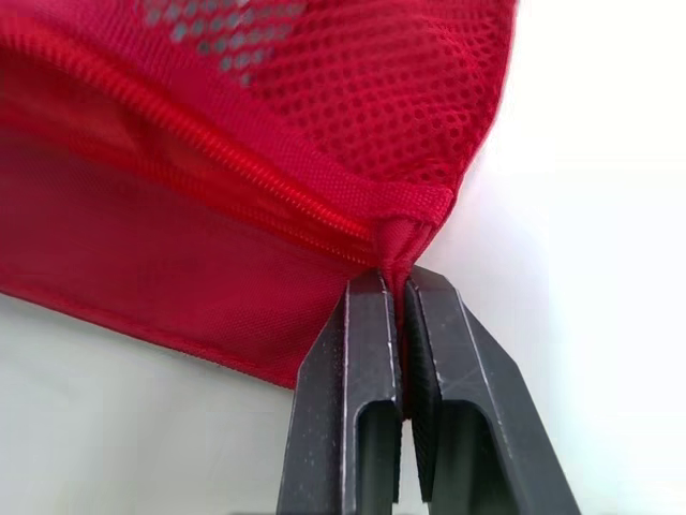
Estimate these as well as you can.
(1) For the surface at (x=251, y=340) and the surface at (x=446, y=362), whose distance to the camera is larger?
A) the surface at (x=446, y=362)
B) the surface at (x=251, y=340)
Solution: B
(2) Which one is deeper in the image, the surface at (x=257, y=204) or the surface at (x=436, y=439)?
A) the surface at (x=436, y=439)
B) the surface at (x=257, y=204)
Solution: B
(3) Is the surface at (x=205, y=136) less than 4 cm out from the lens?
A) Yes
B) No
Solution: B
(4) How far is the surface at (x=573, y=408) from where the picture was taken?
A) 9.7 cm
B) 4.5 cm
Solution: A
